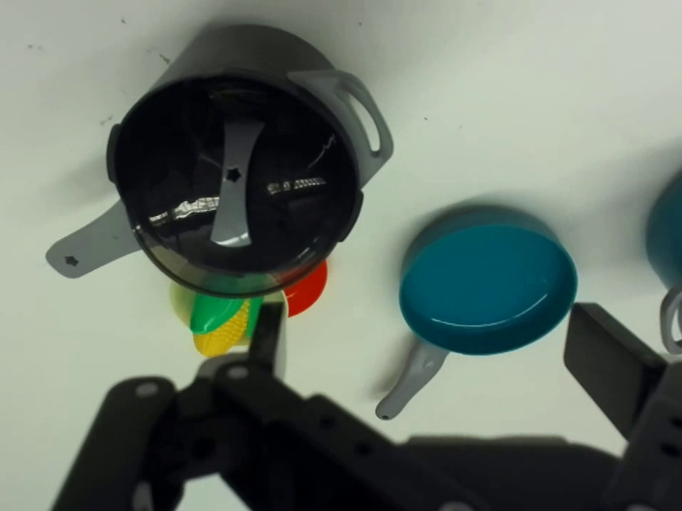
Q1. What depth does the camera see the surface at [158, 66] at in cm? Reply in plain English.
A1. It's about 30.0 centimeters away.

Q2. Is the teal pan at [489, 279] less than 20 centimeters from the camera?
A2. No

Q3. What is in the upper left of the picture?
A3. a dark toy pot with a clear lid

Q4. Find the distance between the lid at [233, 187] and the surface at [663, 220]. [cm] Reply in plain English.
A4. Estimated: 25.9 centimeters.

Q5. Estimate the real-world distance between the surface at [586, 269] and the teal pan at [489, 279]. [cm] Reply in plain English.
A5. That's roughly 6.6 centimeters.

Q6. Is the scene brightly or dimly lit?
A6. brightly lit

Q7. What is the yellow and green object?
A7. toy corn

